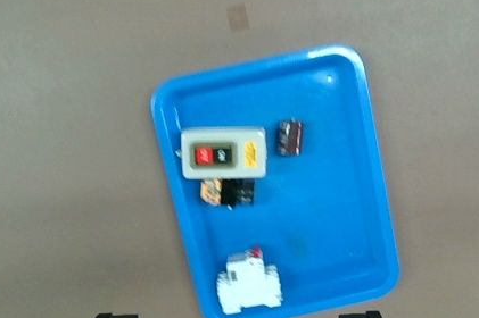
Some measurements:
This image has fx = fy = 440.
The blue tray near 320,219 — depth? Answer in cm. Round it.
58
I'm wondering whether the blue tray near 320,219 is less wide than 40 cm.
yep
